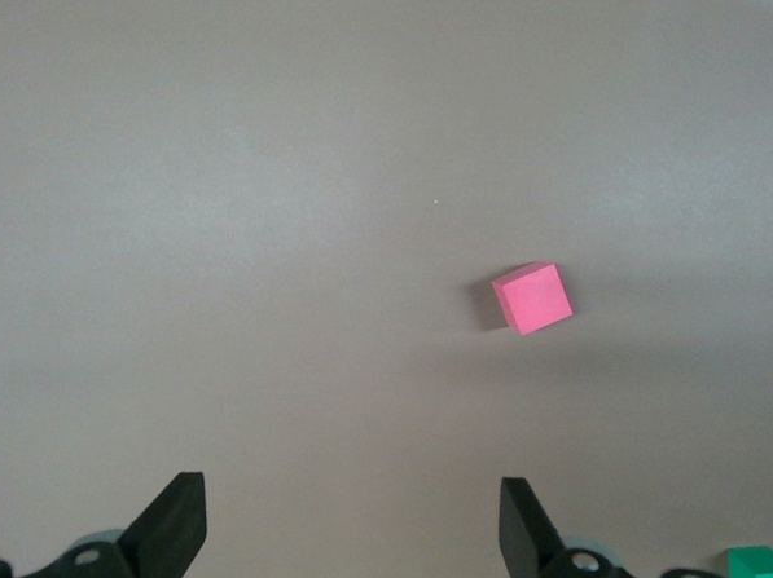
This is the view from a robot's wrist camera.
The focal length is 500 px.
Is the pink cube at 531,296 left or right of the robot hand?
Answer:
Right
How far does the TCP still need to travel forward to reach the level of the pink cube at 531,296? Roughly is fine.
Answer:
0.37 meters
